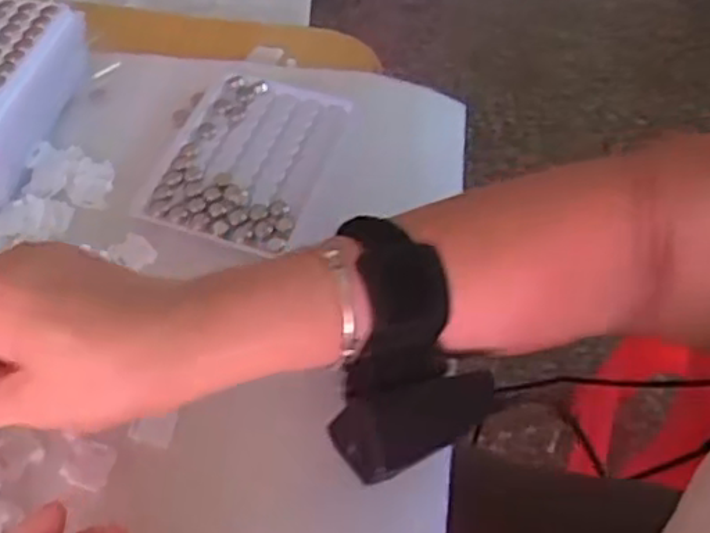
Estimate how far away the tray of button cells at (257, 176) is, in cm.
47.4
